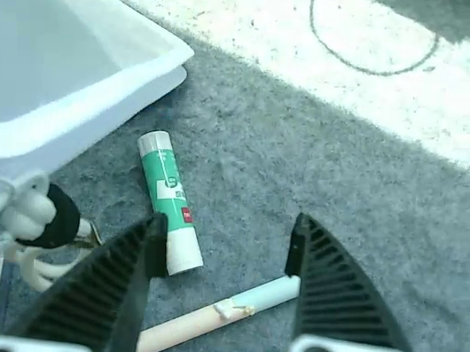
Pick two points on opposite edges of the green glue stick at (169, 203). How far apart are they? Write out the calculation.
Real size: about 8.2 cm
Edge pixels: (152, 132), (186, 270)
Size in the image = sqrt((186 - 152)^2 + (270 - 132)^2) = 142 px
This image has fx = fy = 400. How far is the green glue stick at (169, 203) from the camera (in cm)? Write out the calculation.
Depth = focal length * real size / size in the image = 400 * 8.2 / 142 = 23.1 cm
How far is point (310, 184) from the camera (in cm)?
24.9
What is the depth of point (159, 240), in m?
0.116
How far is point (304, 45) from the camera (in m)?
0.284
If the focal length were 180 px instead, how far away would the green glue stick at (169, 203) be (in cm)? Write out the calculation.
Depth = focal length * real size / size in the image = 180 * 8.2 / 142 = 10.4 cm
